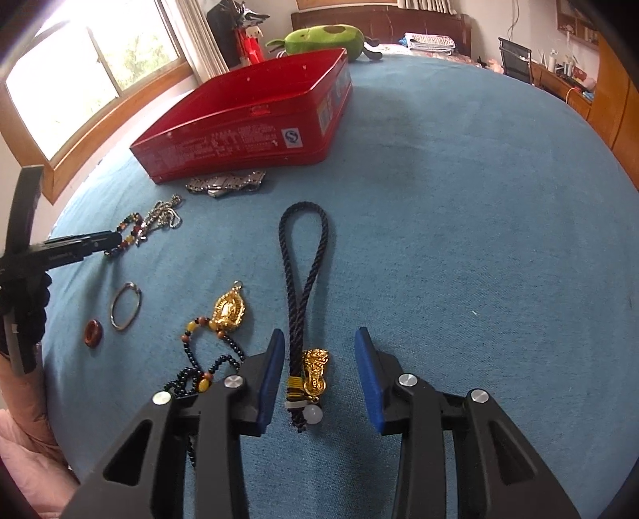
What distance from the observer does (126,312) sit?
0.168 m

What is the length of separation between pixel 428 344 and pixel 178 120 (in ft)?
1.376

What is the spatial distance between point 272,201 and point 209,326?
108 mm

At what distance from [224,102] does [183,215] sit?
29.9 centimetres

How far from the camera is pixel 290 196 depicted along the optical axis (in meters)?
0.189

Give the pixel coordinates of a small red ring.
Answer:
(92, 331)

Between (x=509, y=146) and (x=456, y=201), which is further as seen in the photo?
(x=509, y=146)

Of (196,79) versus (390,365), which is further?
(196,79)

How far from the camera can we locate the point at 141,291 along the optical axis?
0.572ft

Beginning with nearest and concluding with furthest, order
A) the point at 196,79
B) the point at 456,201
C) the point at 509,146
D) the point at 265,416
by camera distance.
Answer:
the point at 265,416 → the point at 456,201 → the point at 509,146 → the point at 196,79

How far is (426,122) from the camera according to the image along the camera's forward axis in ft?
0.711

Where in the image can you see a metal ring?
[126,305]

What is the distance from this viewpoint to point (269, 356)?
9.4cm

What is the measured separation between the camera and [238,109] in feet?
0.532

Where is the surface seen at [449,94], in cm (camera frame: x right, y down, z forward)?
(19.5, -26.6, 25.5)

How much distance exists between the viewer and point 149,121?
21.11 inches

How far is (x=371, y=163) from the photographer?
193mm

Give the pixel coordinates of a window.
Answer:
(80,80)

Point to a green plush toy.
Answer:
(323, 38)

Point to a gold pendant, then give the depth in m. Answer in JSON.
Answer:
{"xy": [227, 311], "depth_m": 0.142}

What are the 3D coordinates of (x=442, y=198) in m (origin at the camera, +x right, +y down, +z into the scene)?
(0.092, -0.056, 0.162)

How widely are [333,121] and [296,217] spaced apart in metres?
0.122

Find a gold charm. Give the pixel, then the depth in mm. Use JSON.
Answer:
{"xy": [315, 371], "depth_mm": 119}
